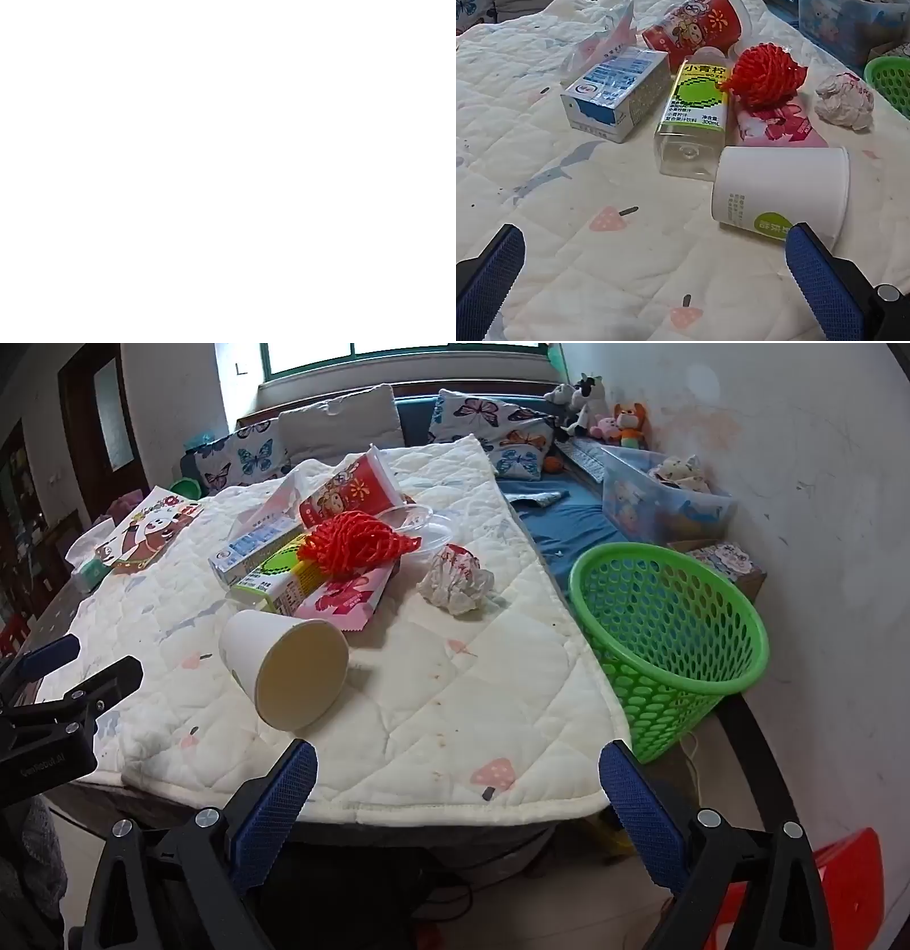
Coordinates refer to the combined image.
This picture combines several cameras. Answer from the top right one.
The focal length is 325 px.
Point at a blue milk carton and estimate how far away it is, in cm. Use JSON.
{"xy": [617, 94], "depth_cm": 28.8}
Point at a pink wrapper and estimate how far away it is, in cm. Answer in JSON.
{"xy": [780, 125], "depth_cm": 25.4}
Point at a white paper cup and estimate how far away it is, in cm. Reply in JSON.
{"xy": [780, 193], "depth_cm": 17.6}
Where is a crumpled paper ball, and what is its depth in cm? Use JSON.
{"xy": [846, 99], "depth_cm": 26.7}
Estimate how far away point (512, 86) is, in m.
0.403
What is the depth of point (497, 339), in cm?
16.3
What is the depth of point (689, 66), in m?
0.311
